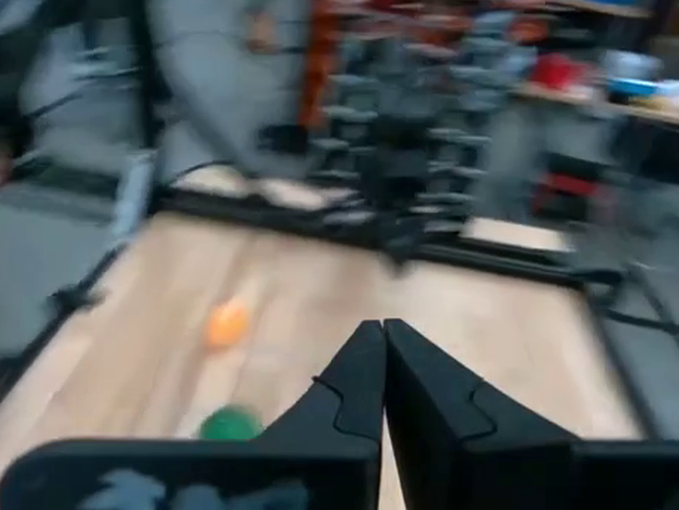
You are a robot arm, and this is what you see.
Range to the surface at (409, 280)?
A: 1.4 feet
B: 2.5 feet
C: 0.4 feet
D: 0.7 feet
B
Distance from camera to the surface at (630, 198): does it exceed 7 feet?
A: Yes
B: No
A
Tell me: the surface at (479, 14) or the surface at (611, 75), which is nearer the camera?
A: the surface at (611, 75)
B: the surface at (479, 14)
B
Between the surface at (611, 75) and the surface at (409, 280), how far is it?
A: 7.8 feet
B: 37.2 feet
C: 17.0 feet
A
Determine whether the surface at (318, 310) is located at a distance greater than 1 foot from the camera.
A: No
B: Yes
B
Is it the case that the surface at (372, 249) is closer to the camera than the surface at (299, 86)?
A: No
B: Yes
B
